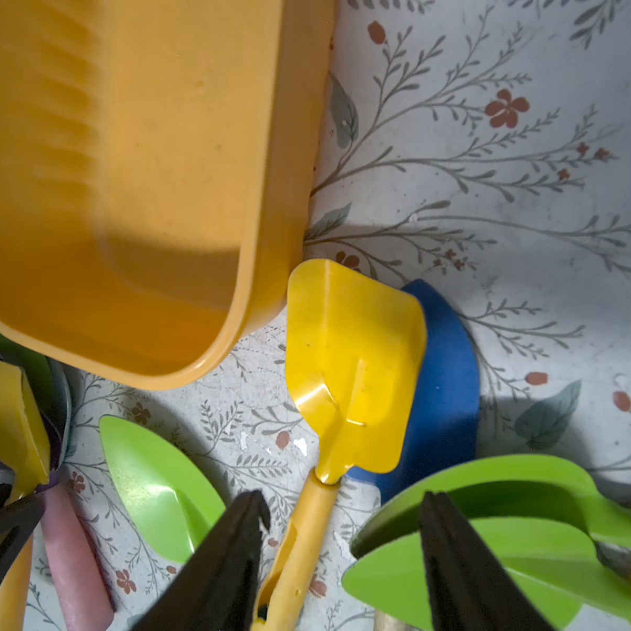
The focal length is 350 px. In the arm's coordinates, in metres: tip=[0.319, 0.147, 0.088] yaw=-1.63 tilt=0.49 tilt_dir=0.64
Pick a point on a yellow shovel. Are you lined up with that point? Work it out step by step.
Yellow shovel: pixel (355, 323)
Spot straight below the gripper: (394, 419)
Gap right in the image ≈ -0.017 m
Gap up in the image ≈ 0.039 m
Image right, in the arm's axes = (cos(yaw), sin(yaw)) = (cos(-1.63), sin(-1.63)) = (-0.059, -0.998)
Image up, in the arm's axes = (-sin(yaw), cos(yaw)) = (0.998, -0.059)
Move = gap right × image right + gap up × image up = -0.017 × (-0.059, -0.998) + 0.039 × (0.998, -0.059) = (0.040, 0.015) m
Goal = tip + move = (0.319, 0.147) + (0.040, 0.015) = (0.359, 0.162) m
Distance to move = √(0.040² + 0.015²) = 0.043 m
Lined up (within 0.02 m)? 0.043 ≥ 0.02, so no
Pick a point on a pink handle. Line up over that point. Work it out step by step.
Pink handle: pixel (78, 581)
Spot straight below the gripper: (394, 419)
Gap right in the image ≈ -0.225 m
Gap up in the image ≈ -0.145 m
Image right, in the arm's axes = (cos(yaw), sin(yaw)) = (cos(-1.63), sin(-1.63)) = (-0.059, -0.998)
Image up, in the arm's axes = (-sin(yaw), cos(yaw)) = (0.998, -0.059)
Move = gap right × image right + gap up × image up = -0.225 × (-0.059, -0.998) + (-0.145) × (0.998, -0.059) = (-0.131, 0.233) m
Goal = tip + move = (0.319, 0.147) + (-0.131, 0.233) = (0.188, 0.380) m
Distance to move = √((-0.131)² + 0.233²) = 0.267 m
Already lined up (within 0.02 m)? 0.267 ≥ 0.02, so no
